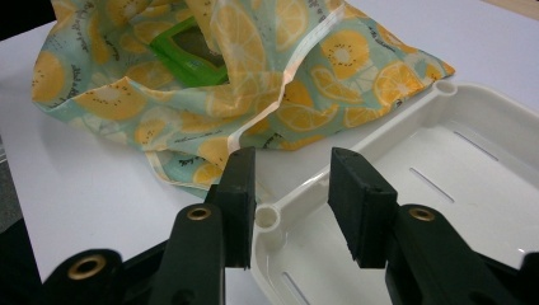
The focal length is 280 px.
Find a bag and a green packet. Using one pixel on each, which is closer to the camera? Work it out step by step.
Bag: pixel (324, 73), depth ≈ 22.5 cm
Green packet: pixel (195, 65), depth ≈ 25.7 cm
Compare the depths: 22.5 < 25.7
Answer: bag
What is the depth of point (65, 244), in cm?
18.9
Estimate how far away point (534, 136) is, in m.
0.185
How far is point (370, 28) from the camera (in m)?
0.234
